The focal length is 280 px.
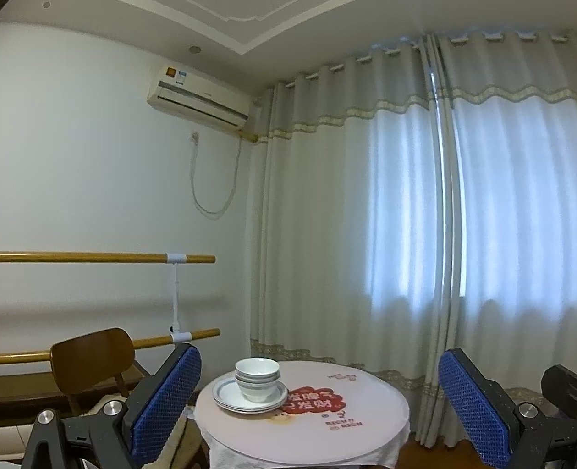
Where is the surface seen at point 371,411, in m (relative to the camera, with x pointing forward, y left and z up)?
(0.653, -0.219, -0.477)

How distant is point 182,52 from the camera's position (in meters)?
1.82

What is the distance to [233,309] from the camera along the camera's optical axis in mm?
2303

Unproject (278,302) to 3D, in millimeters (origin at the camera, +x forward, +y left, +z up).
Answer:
(2093, 78, -499)

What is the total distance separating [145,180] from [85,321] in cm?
98.4

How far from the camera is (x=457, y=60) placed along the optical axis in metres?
1.39

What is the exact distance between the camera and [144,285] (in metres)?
1.67

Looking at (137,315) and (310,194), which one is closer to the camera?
(137,315)

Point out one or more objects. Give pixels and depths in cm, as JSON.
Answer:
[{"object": "wooden chair", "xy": [89, 363], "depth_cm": 83.2}, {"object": "air conditioner", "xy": [198, 99], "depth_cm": 197.5}, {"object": "round table", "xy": [362, 430], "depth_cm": 56.0}]

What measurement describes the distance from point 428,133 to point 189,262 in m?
1.65

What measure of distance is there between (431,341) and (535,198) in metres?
0.97

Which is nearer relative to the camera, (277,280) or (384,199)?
(384,199)

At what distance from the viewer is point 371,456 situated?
467mm

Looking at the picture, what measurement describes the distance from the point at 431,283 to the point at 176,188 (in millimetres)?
1801

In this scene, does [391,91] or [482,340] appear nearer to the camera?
[482,340]

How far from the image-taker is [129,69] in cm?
159.3

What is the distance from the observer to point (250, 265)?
2419 millimetres

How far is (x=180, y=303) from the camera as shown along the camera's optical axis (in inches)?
76.06
